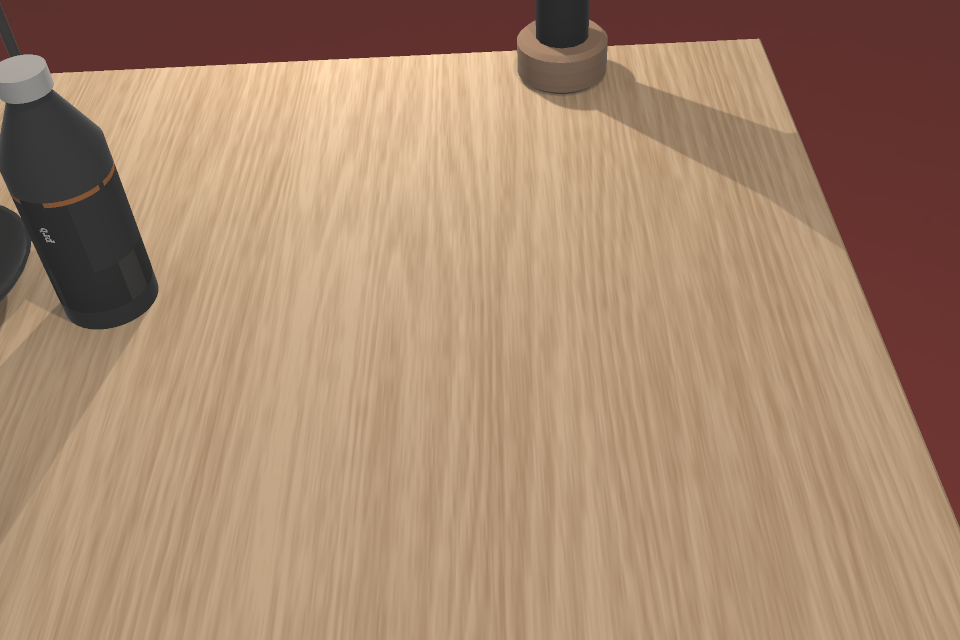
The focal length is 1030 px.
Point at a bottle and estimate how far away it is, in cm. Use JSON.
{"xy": [71, 200], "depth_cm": 59.4}
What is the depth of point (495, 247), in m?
0.703
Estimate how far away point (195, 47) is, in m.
2.513
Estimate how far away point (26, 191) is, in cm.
58.7
